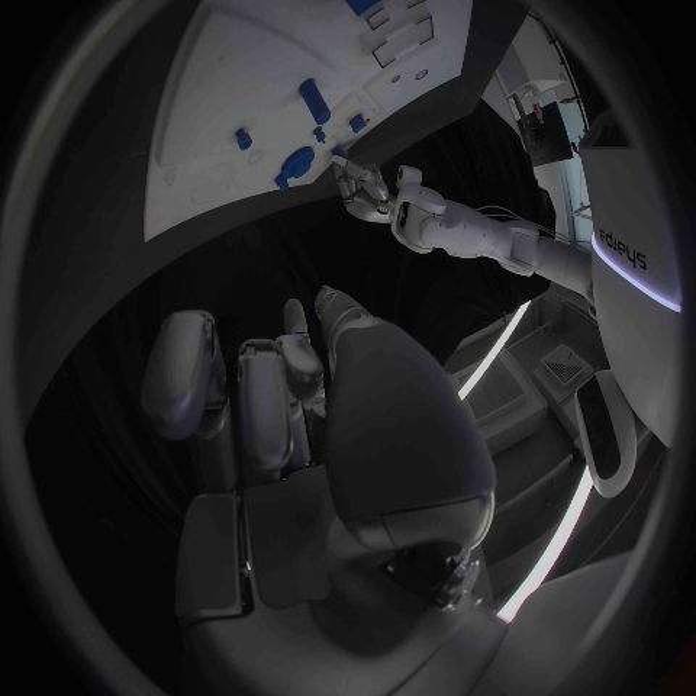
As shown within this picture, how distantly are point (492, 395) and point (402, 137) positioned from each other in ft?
7.988

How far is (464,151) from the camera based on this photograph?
77.3 centimetres

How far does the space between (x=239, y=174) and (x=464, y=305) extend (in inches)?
52.80

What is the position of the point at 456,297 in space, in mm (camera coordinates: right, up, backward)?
(717, 251, -1112)

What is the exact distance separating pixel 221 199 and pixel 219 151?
12.3 centimetres

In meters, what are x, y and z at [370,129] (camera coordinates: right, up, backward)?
(0.055, 0.357, -0.304)

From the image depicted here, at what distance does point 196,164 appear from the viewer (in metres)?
0.132

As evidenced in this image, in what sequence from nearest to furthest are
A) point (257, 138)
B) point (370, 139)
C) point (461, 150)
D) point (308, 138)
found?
point (257, 138) < point (308, 138) < point (370, 139) < point (461, 150)

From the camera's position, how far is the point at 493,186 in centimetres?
86.9

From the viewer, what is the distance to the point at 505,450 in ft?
5.993

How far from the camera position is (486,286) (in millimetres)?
1089

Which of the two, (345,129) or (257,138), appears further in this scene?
(345,129)

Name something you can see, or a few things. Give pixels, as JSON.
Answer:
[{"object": "wrists", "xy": [418, 218]}]

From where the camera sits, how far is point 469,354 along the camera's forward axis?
2.619 meters

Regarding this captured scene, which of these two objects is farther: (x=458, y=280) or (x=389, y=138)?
(x=458, y=280)

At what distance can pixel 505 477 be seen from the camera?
1.613 m

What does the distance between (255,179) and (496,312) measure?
1.585m

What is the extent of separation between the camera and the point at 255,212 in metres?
0.366
